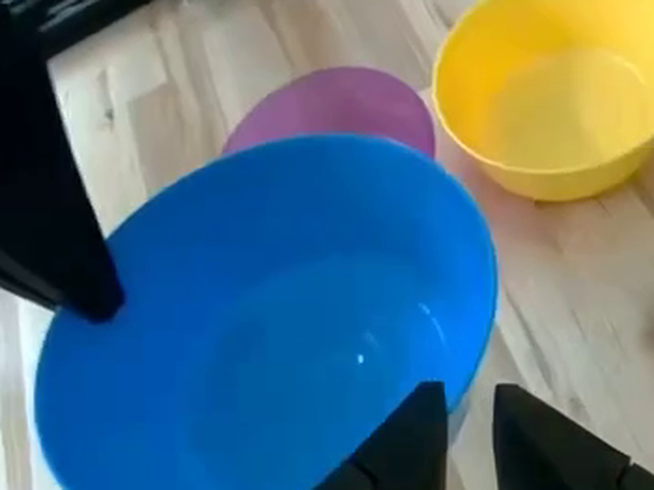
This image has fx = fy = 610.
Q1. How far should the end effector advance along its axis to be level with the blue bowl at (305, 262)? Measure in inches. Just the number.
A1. 4

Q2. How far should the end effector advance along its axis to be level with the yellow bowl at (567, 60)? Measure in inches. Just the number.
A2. 10

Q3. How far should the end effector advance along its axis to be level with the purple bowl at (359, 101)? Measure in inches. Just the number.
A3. 10

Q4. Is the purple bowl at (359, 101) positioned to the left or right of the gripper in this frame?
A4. left

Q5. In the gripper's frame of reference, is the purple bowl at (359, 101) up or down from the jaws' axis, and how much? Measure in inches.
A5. up by 2

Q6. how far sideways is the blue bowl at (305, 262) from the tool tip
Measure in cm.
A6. left by 5

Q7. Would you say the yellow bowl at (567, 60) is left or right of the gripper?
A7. right

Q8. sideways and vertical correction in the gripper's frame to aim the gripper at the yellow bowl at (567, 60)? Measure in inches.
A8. right by 3; up by 3

